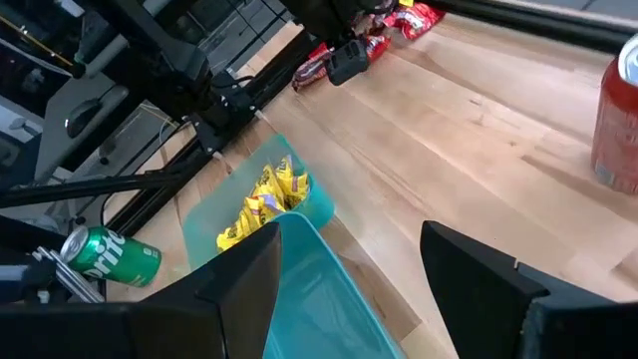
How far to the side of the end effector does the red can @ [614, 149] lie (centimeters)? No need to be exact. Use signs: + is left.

-20

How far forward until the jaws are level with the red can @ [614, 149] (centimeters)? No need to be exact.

13

